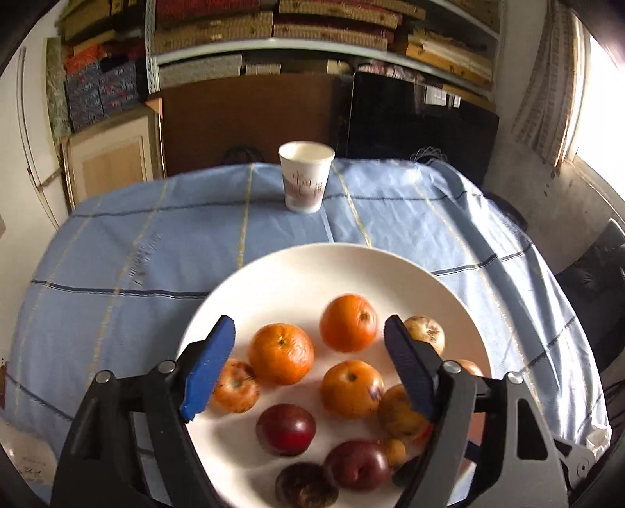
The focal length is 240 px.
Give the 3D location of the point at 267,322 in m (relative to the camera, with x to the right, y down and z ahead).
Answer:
(-0.036, 0.057, 0.206)

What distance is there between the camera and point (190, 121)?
865mm

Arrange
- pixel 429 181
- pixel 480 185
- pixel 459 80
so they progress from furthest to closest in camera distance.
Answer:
pixel 480 185 → pixel 459 80 → pixel 429 181

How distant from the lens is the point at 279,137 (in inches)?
40.12

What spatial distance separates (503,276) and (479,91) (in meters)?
1.454

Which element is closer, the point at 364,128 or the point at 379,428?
the point at 379,428

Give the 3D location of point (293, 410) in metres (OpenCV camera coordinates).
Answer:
(-0.010, 0.095, 0.128)

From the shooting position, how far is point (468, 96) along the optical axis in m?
0.914

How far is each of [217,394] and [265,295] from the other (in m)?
0.102

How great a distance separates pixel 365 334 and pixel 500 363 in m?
0.185

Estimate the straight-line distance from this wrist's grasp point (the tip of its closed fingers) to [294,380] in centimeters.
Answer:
5.5

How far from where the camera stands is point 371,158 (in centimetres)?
107.6

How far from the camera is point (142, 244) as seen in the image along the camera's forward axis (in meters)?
0.272

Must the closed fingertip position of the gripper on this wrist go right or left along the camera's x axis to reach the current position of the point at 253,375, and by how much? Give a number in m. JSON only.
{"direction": "left", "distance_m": 0.039}

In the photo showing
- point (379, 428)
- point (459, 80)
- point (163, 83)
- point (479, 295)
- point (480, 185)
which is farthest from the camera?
point (480, 185)

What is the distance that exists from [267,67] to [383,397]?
1.218m

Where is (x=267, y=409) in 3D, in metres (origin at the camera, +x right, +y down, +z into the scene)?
(-0.026, 0.095, 0.128)

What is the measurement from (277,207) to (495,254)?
0.337 metres

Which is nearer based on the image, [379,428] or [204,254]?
[379,428]

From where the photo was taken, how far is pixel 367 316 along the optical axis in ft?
0.545

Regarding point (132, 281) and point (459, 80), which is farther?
point (459, 80)

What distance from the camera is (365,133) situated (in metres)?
0.987

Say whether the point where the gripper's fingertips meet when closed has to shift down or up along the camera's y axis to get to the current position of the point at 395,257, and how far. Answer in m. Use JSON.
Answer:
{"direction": "up", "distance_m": 0.035}

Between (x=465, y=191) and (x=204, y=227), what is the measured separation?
1.573 ft

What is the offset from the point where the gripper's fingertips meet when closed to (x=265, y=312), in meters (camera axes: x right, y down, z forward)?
(-0.039, 0.014, 0.079)

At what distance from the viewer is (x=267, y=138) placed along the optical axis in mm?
1012

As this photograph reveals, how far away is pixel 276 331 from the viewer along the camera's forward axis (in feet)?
0.523
